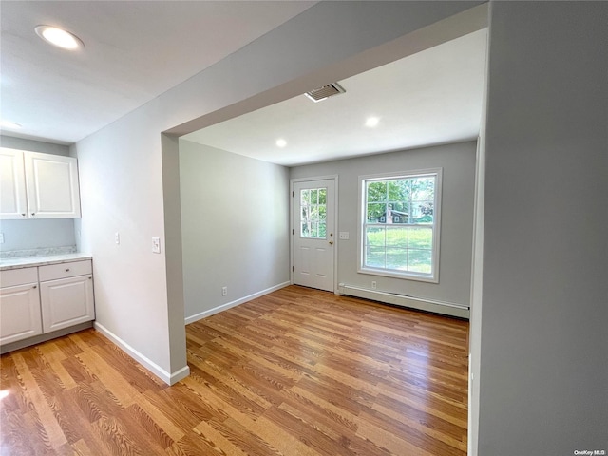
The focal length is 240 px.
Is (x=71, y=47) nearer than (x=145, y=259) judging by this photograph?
Yes

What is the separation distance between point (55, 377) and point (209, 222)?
2.02m

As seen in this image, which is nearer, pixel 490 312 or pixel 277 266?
pixel 490 312

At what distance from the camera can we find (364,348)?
2.50m

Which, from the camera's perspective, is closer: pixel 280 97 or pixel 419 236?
pixel 280 97

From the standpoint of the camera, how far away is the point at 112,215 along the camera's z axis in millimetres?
2438

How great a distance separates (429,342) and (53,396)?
3.36m

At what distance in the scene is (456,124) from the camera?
8.16ft

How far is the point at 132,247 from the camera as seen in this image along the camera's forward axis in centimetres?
222

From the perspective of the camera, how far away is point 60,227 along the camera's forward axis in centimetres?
313

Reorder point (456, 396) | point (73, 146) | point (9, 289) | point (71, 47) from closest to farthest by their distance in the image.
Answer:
point (71, 47) < point (456, 396) < point (9, 289) < point (73, 146)

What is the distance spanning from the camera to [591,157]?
63cm

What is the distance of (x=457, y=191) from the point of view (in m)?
3.15

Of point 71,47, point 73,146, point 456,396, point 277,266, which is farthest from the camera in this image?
point 277,266

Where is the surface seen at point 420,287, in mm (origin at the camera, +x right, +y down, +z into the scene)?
(1675, 854, 3449)

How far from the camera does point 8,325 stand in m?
2.36

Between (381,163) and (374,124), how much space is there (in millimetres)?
1309

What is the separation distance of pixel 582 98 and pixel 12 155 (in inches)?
169

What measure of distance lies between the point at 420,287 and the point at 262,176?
301 centimetres

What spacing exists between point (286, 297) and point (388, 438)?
8.75 ft

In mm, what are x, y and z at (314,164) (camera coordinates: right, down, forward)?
(198, -1143, 4336)

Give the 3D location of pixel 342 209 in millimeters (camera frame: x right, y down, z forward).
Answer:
(655, -315, 4082)

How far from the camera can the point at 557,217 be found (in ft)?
2.21
